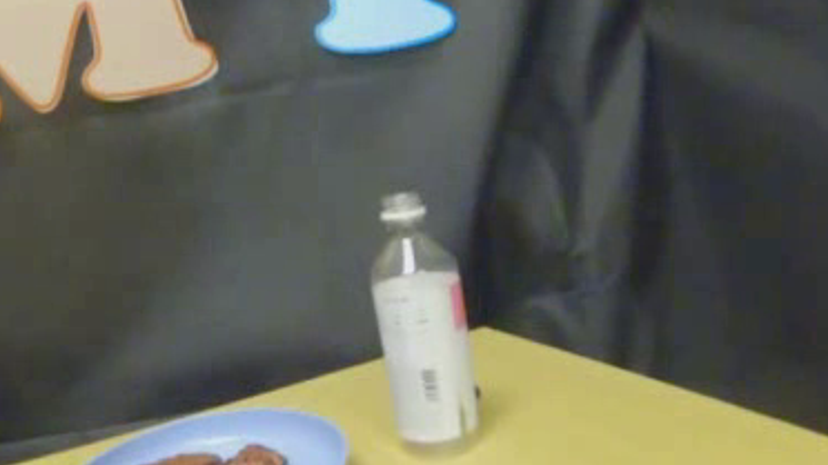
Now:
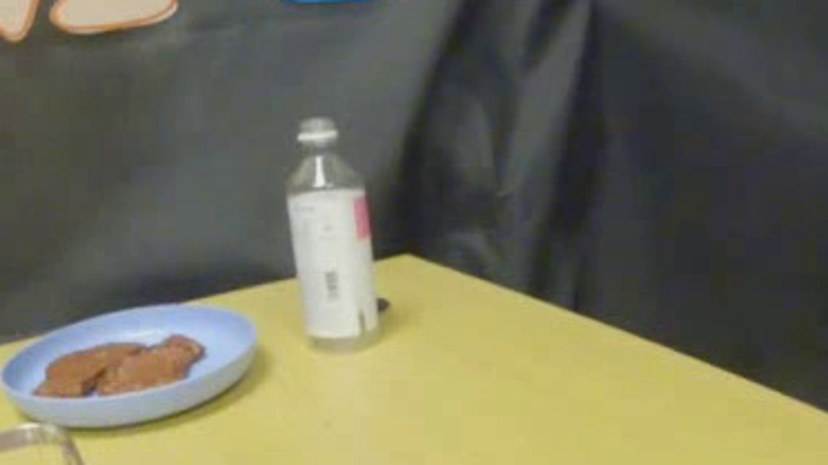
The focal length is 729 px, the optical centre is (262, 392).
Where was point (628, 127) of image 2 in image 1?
[696, 169]
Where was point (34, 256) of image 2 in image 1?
[86, 346]
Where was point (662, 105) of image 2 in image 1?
[729, 143]
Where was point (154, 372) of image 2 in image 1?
out of view
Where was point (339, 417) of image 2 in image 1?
out of view
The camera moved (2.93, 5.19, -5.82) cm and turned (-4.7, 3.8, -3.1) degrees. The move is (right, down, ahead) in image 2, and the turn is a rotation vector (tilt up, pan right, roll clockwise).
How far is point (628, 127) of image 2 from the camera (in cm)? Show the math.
In image 1: (696, 169)
Lens distortion: too large to triangulate
Estimated depth ≈ 89.3 cm
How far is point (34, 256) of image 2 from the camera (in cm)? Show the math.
In image 1: (86, 346)
Lens distortion: too large to triangulate
Estimated depth ≈ 82.7 cm
